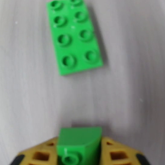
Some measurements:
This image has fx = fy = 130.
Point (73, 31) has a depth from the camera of 86 mm.
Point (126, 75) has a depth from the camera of 108 mm.
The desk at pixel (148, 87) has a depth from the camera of 109 mm.
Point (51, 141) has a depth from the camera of 81 mm.
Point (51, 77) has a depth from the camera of 105 mm.
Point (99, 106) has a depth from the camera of 107 mm.
